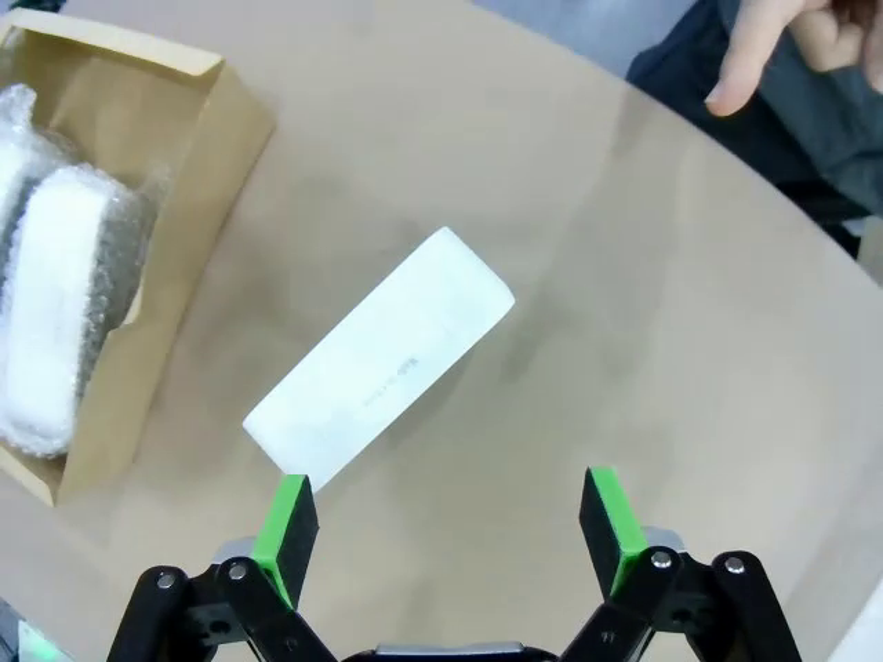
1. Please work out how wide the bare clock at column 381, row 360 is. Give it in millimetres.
47
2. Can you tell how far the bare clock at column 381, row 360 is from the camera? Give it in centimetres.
21.3
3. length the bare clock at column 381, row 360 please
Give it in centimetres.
13.0
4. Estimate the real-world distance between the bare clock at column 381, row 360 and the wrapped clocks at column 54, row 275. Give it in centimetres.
17.4
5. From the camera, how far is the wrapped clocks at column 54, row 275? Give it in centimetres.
19.7
